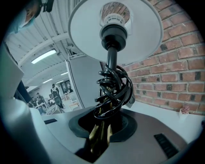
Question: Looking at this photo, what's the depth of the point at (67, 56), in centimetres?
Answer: 217 cm

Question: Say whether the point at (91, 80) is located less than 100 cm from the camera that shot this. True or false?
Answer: True

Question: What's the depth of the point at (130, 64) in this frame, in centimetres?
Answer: 39 cm

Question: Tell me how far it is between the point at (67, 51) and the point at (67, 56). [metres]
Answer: 0.69 m

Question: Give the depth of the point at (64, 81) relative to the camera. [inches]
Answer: 155 in

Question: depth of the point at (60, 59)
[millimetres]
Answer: 2109 mm

